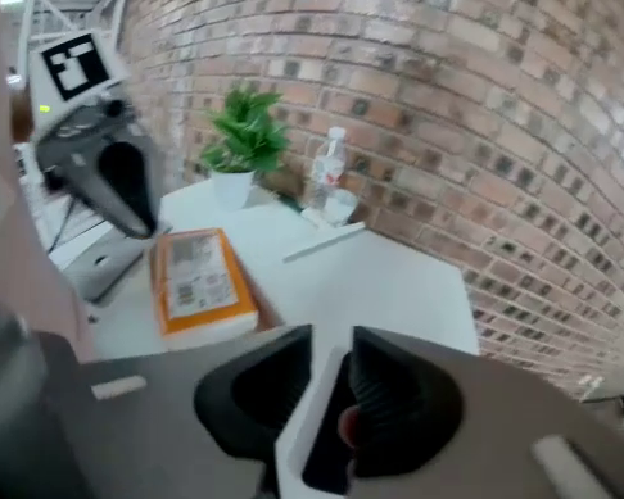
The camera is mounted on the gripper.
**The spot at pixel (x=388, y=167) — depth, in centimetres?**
About 41.6cm.

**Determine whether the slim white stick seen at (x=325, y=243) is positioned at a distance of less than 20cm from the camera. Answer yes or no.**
no

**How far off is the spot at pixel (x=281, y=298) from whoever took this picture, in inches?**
Close to 11.9in.

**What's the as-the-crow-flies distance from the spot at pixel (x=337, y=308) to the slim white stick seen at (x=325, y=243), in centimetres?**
About 16.4cm.

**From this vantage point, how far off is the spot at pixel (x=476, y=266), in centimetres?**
Close to 43.9cm.

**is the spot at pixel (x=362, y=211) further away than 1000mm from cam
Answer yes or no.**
no

